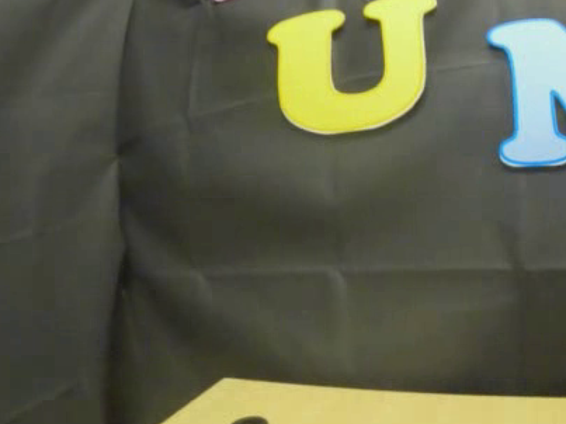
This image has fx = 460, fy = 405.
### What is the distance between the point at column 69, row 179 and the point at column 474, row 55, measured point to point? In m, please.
about 0.966 meters

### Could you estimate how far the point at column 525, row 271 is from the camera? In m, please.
about 0.674 meters

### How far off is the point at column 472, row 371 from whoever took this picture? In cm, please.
about 68.8 centimeters

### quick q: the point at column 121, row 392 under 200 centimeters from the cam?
yes

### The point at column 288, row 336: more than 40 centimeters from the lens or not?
yes

